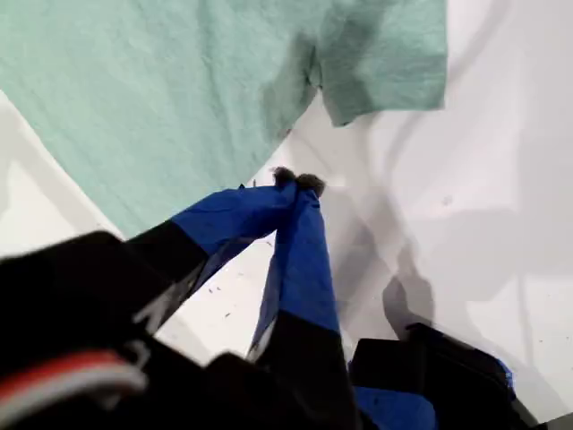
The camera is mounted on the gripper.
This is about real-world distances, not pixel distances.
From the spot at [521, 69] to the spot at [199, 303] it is 12 inches.
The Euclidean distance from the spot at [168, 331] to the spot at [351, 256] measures 8 inches.
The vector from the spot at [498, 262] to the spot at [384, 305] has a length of 3 inches.
